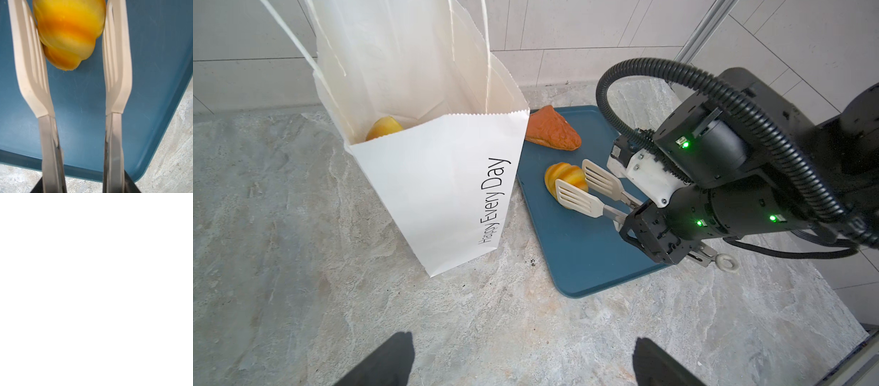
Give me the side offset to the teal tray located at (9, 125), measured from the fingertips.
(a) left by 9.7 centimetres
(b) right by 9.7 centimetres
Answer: a
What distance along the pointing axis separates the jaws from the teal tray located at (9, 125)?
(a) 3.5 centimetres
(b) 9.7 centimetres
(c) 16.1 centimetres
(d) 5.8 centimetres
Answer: d
